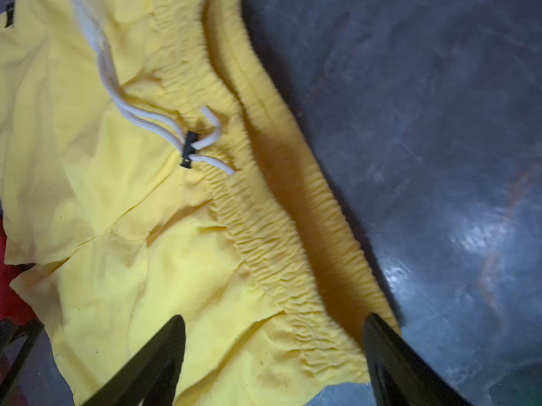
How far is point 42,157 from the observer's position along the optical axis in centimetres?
29.8

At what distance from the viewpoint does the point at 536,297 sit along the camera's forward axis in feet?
0.380

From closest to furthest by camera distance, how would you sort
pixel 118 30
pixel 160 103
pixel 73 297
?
pixel 160 103, pixel 118 30, pixel 73 297

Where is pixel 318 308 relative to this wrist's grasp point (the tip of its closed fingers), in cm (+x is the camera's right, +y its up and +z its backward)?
(2.8, -0.9, -3.8)

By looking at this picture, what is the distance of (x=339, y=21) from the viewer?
130 mm

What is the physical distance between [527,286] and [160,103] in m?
0.242

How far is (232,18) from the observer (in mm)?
143

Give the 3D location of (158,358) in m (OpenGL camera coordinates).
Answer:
(-0.036, -0.047, -0.074)

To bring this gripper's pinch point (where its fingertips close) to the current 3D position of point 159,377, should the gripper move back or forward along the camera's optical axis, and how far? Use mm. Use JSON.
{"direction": "back", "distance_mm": 20}

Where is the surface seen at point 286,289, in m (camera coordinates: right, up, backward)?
(0.010, -0.051, -0.146)

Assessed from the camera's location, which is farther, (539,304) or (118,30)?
(118,30)

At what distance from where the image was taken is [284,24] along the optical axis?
0.144m

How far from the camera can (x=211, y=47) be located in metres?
0.150

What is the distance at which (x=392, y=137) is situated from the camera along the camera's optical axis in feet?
0.427

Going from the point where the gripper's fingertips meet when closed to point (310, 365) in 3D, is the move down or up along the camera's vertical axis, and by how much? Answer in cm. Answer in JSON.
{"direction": "down", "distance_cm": 5.1}

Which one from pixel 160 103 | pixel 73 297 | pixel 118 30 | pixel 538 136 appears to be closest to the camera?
pixel 538 136

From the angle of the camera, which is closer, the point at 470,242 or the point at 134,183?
the point at 470,242

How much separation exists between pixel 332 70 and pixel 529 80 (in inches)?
3.60

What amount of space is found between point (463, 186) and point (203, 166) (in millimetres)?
159

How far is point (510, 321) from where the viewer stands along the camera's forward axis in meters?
0.122

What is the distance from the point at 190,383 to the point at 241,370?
0.284ft

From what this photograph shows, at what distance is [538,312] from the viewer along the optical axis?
11.6 centimetres

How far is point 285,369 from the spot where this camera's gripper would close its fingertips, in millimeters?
96

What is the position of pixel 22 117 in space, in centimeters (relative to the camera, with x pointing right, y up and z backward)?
(-33.3, 10.8, -30.4)

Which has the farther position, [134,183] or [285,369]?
[134,183]

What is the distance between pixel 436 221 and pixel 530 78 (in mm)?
73

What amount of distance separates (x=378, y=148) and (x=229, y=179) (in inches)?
3.77
